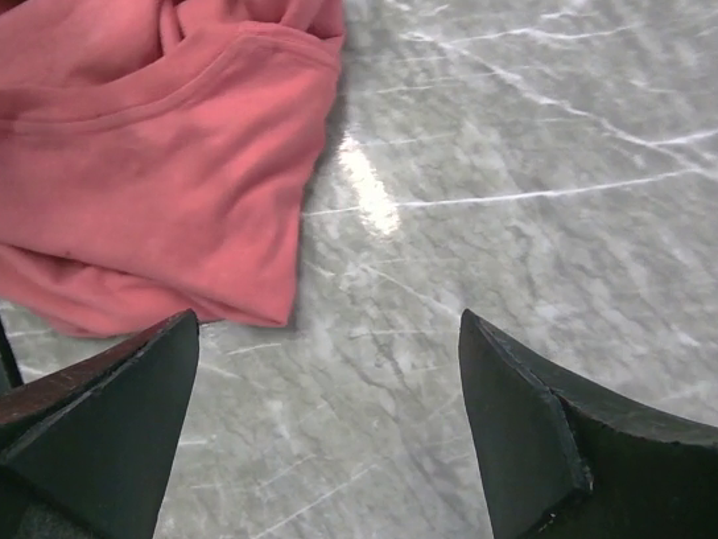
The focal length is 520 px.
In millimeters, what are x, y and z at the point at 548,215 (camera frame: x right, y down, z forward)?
(111, -32, 308)

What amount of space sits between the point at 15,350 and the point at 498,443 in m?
0.308

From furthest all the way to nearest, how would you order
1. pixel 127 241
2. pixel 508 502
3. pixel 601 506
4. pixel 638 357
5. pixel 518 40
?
pixel 518 40 > pixel 638 357 > pixel 127 241 > pixel 508 502 > pixel 601 506

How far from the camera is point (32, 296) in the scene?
275 mm

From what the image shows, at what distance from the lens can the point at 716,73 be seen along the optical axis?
0.317 metres

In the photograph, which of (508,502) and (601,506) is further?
(508,502)

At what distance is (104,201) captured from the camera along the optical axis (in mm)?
267

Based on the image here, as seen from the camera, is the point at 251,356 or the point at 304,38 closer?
the point at 304,38

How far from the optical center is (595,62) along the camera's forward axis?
32.1 cm

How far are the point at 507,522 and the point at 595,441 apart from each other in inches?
1.77

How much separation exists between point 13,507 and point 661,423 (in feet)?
0.294

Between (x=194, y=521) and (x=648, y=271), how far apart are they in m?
0.294

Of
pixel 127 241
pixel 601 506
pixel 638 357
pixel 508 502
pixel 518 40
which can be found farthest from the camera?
pixel 518 40

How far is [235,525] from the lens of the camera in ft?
0.943

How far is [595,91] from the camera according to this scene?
1.043 ft

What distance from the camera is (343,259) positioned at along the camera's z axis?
1.009 ft

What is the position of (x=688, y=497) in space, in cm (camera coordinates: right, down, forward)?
(3.3, 2.3, 5.2)

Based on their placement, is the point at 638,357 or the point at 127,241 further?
the point at 638,357

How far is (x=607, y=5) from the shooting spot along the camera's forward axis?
326 millimetres

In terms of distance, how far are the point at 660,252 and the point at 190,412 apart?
28.6 centimetres

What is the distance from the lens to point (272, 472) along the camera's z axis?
291 millimetres

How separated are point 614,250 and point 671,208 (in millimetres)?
43

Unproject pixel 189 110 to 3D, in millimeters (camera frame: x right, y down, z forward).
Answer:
(-93, -87, 279)
